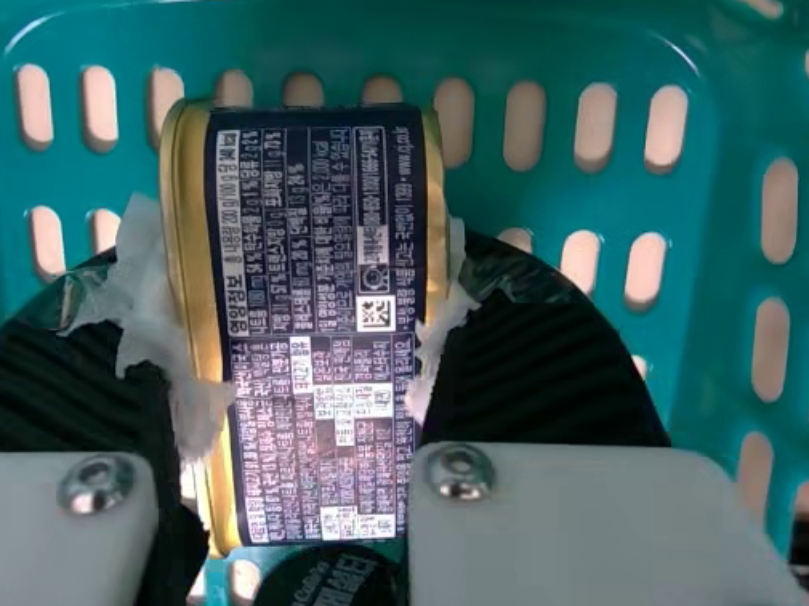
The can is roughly 0.044 meters across.
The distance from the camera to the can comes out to 0.110 meters.
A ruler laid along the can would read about 0.082 meters.
